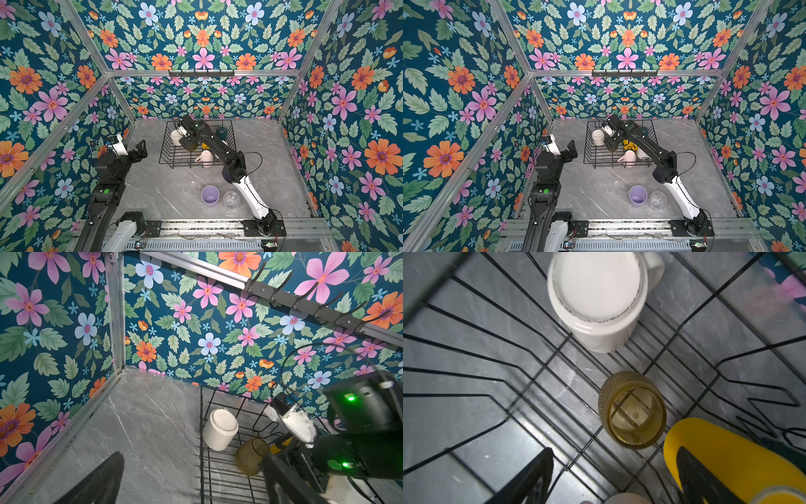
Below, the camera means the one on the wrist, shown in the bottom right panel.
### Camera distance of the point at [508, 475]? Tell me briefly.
The distance between the lens and the point at [508, 475] is 208 millimeters.

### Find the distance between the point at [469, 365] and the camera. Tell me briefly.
In camera coordinates, the point at [469, 365] has a depth of 208 millimeters.

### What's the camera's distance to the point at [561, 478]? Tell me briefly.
In this image, the depth of the point at [561, 478] is roughly 210 millimeters.

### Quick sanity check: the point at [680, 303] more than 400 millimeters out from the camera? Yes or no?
no

